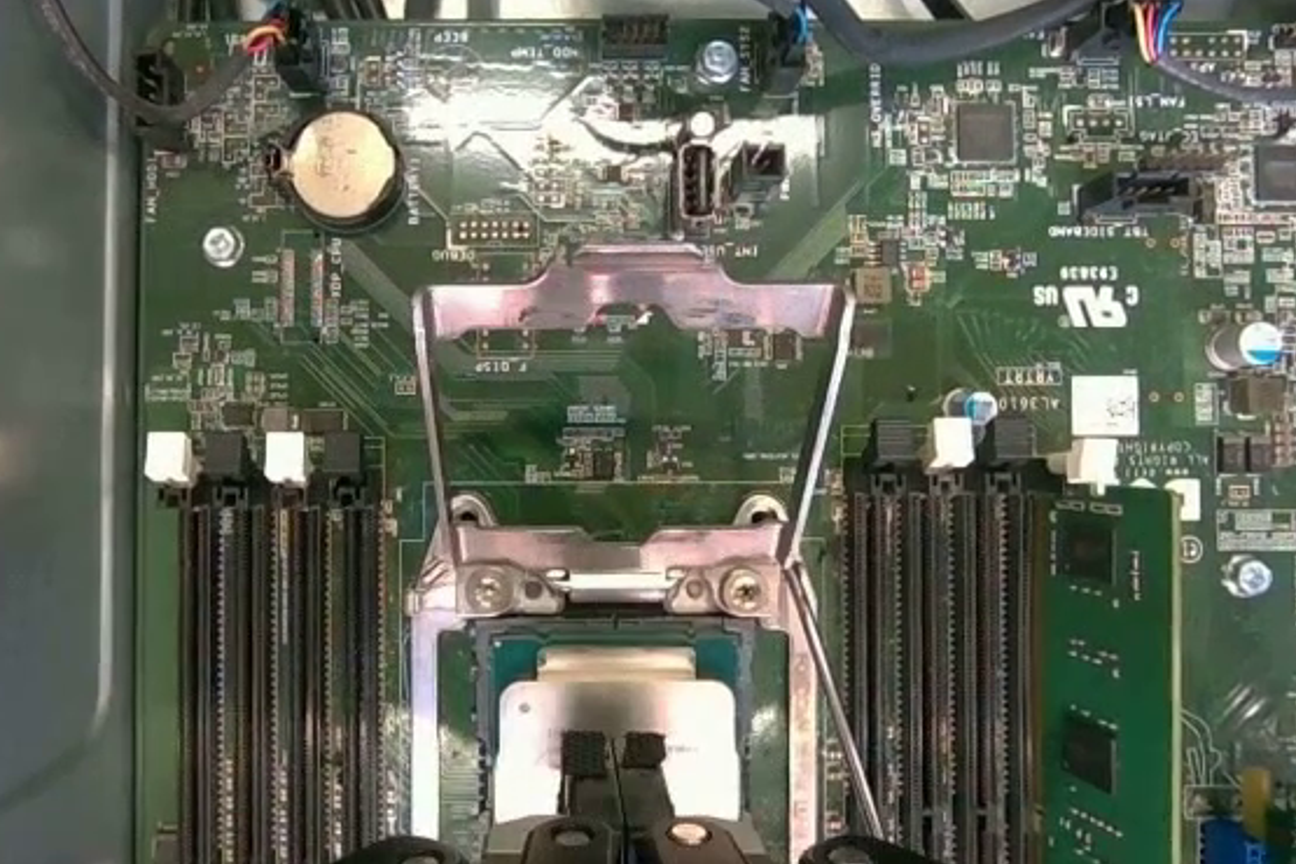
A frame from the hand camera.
Input: Turned upside down by a half turn, would the image show the coin battery at pixel x=339, y=164 in its right half?
Output: yes
Input: In top-left-origin pixel coordinates, is the y of the green memory card at pixel x=1115, y=704 minus the y of the coin battery at pixel x=339, y=164 positive or negative?
Output: positive
Input: If this photo were rotated a quarter turn anticlockwise, which part would the coin battery at pixel x=339, y=164 end up in, top or bottom?
Output: bottom
Input: If the gripper ignored the item closer to the image's top edge, which of the green memory card at pixel x=1115, y=704 or the coin battery at pixel x=339, y=164 would it pick?
Output: the green memory card
